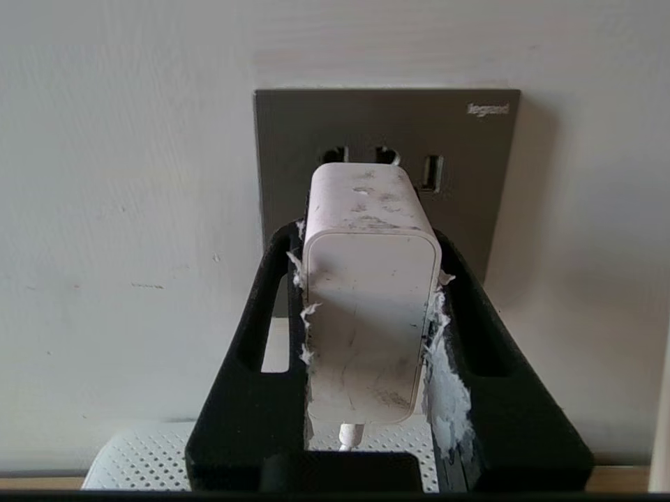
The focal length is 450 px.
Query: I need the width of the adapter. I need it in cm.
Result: 2.8
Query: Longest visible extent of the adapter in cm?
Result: 7.0
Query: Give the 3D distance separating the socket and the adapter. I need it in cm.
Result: 8.3
